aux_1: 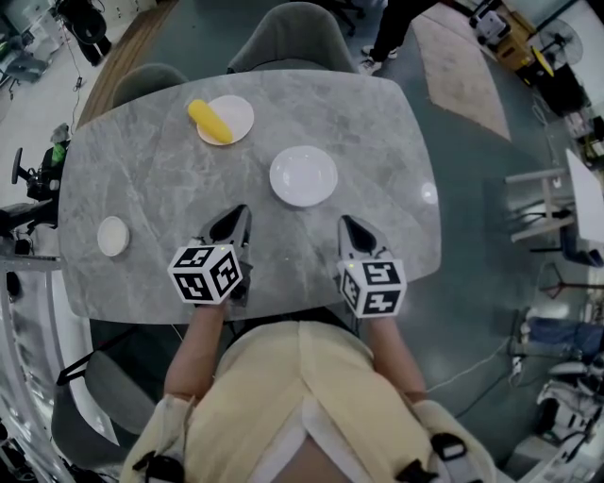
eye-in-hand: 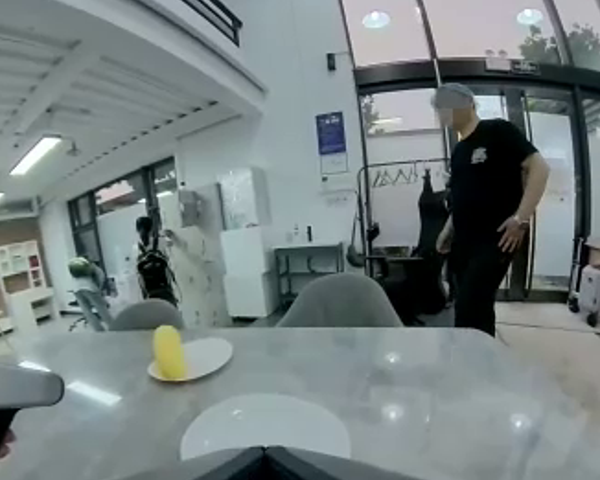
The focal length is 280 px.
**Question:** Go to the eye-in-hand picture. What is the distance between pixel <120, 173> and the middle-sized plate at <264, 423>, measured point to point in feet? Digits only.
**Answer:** 16.4

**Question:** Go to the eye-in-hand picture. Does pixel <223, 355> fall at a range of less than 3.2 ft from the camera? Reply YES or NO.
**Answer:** YES

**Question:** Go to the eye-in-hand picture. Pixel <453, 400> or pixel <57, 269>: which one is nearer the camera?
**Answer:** pixel <453, 400>

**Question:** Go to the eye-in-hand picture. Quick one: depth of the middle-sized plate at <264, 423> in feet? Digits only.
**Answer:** 0.8

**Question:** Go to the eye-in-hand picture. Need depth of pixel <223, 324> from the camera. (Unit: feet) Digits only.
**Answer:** 10.5

